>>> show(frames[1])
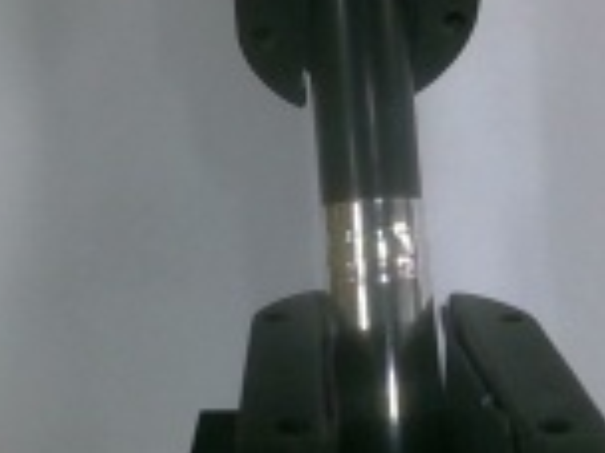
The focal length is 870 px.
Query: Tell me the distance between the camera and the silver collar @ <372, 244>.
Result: The silver collar @ <372, 244> sits about 8.6 cm away.
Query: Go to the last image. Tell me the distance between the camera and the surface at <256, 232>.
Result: Around 16.7 cm.
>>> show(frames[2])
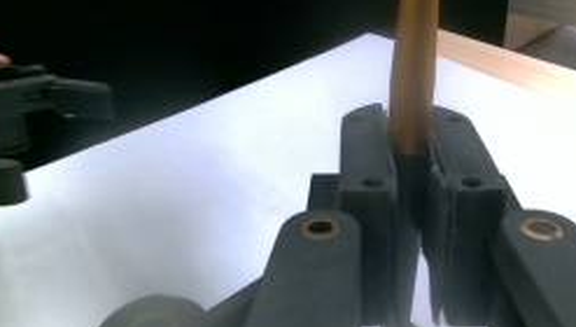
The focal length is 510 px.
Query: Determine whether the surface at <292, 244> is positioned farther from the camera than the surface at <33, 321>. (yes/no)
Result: No.
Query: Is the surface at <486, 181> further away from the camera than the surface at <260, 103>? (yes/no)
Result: No.
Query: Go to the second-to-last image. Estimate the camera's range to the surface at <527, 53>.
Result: The depth is 16.9 cm.
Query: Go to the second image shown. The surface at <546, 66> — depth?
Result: I'd estimate 53.8 cm.
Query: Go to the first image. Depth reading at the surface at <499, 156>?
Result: The depth is 16.6 cm.
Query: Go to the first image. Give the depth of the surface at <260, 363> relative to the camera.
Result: 8.3 cm from the camera.
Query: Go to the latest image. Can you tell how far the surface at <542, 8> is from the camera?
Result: Roughly 157.0 cm.
